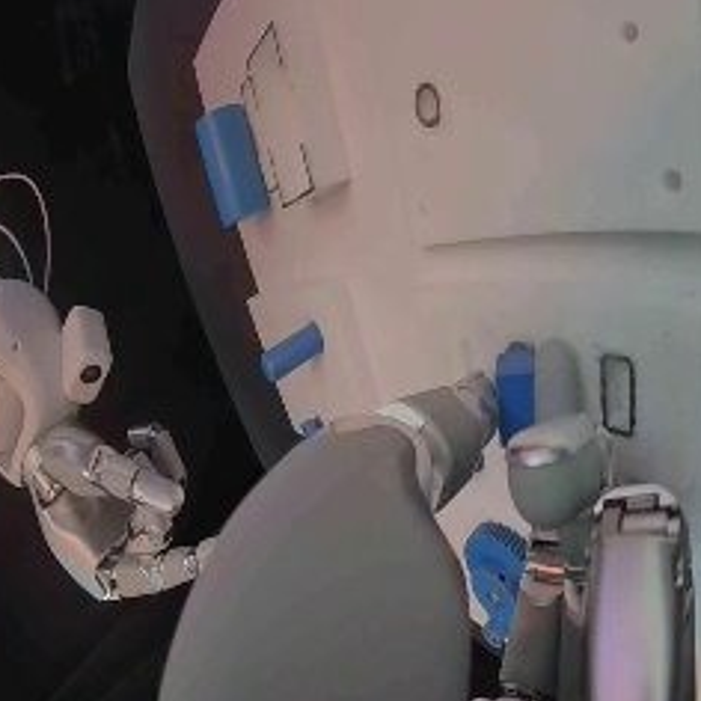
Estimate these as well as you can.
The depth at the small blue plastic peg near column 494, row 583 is 19.3 cm.
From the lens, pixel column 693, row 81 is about 6.6 cm away.
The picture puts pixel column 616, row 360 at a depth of 10.7 cm.
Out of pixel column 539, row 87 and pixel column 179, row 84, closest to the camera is pixel column 539, row 87.
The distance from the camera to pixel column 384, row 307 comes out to 21.1 cm.
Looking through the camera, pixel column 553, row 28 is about 9.0 cm away.
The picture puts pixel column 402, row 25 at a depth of 13.5 cm.
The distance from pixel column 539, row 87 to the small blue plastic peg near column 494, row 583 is 18.8 cm.
